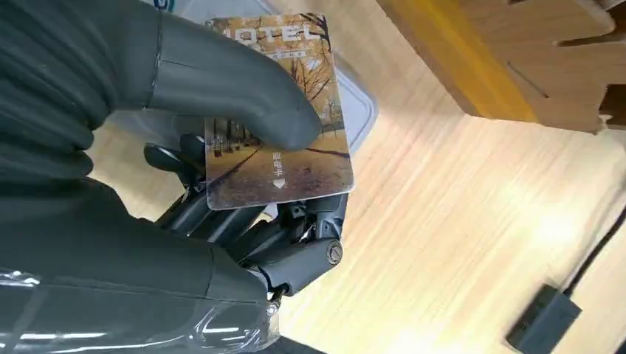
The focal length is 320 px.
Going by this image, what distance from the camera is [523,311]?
1.055ft
